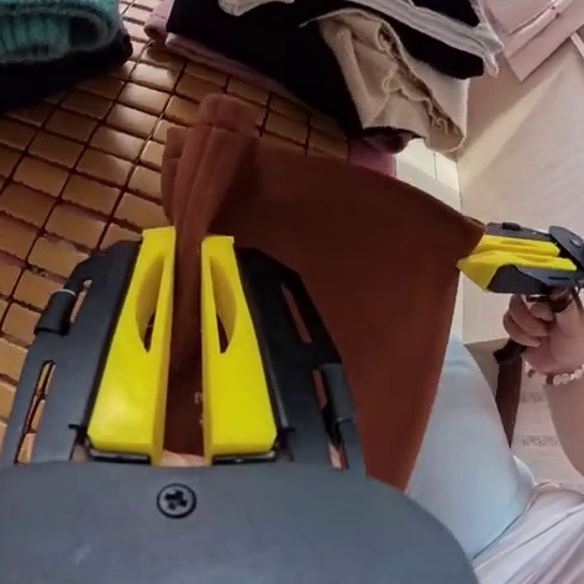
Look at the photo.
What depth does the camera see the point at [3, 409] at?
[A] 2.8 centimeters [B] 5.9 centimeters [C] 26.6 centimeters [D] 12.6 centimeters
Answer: [D] 12.6 centimeters
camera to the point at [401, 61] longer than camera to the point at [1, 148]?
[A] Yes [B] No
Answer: [A] Yes
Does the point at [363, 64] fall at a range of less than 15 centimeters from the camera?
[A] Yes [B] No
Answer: [B] No
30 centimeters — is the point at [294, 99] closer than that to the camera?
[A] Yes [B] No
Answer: [A] Yes
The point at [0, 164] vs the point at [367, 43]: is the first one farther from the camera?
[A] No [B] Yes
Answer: [A] No
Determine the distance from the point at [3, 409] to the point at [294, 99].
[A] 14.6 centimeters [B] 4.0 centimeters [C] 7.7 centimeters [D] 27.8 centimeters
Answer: [D] 27.8 centimeters
